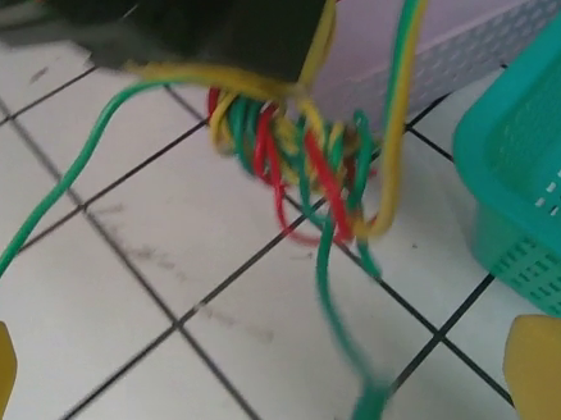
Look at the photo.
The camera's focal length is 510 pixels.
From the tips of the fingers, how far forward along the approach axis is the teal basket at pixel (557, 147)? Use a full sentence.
Looking down the gripper's axis, the fingertips are behind the teal basket at pixel (557, 147) by 9 in.
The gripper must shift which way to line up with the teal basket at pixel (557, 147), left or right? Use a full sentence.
In this image, the teal basket at pixel (557, 147) sits on the gripper's right.
